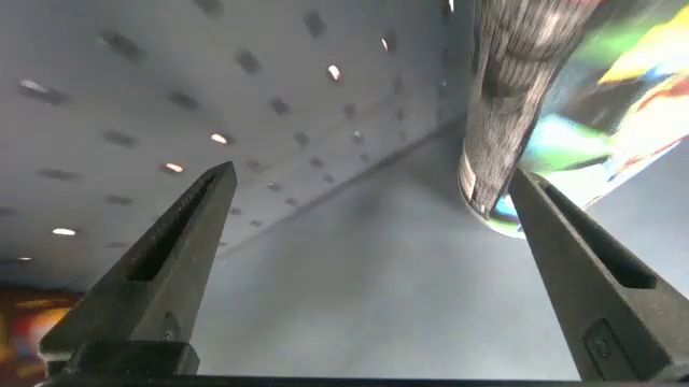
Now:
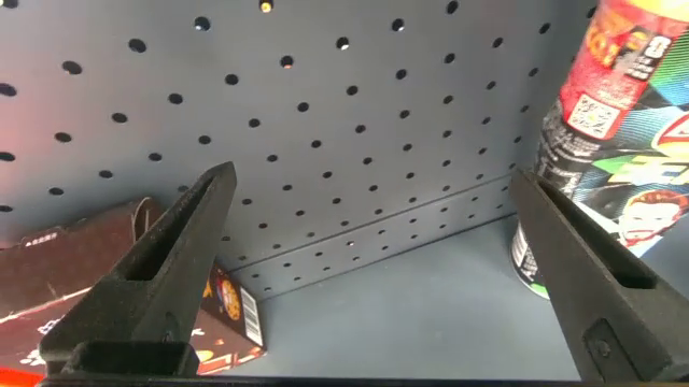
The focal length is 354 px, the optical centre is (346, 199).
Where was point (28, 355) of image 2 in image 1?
out of view
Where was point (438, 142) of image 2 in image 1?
[306, 42]
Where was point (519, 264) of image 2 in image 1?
[470, 197]
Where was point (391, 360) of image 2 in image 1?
[319, 347]
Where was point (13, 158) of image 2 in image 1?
out of view
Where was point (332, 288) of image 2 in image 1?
[238, 264]
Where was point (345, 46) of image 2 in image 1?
out of view
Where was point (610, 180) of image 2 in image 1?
[605, 72]
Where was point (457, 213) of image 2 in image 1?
[380, 138]
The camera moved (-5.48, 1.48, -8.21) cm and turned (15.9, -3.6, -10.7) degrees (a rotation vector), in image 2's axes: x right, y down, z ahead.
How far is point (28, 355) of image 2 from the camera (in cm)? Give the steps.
In image 1: out of view, so can't triangulate
Depth ~ 16.1 cm
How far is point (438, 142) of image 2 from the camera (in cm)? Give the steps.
In image 1: (306, 42)
Lens distortion: small
Without the rotation = (306, 42) rotated by (-15.9, 3.6, 10.7) degrees = (349, 147)
Disparity in x = 349 - 438 = -89 px
Pixels from centre = 349 - 346 = 3 px
Depth = (focal length * move right - pixels from centre * move ahead) / disparity = (354 * (-5.48) - 3 * (-8.21)) / (-89) = (-1939.92 - (-24.63)) / (-89) = -1915.29 / (-89) = 21.5 cm
